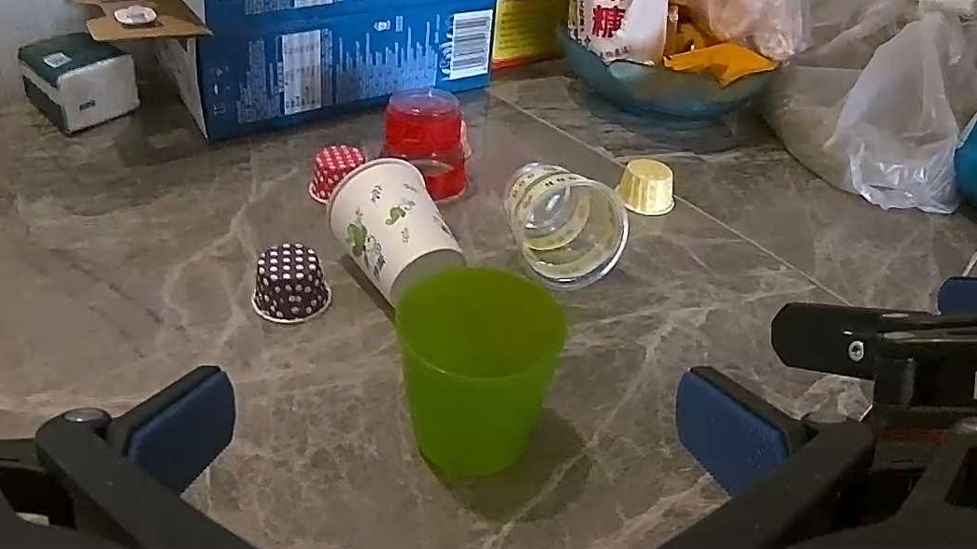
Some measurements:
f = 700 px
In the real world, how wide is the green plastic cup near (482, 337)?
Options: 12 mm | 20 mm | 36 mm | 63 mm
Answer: 63 mm
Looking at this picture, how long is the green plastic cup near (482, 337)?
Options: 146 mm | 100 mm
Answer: 100 mm
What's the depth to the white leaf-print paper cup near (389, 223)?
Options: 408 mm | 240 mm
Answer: 408 mm
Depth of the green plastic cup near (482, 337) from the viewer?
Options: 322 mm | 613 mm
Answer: 322 mm
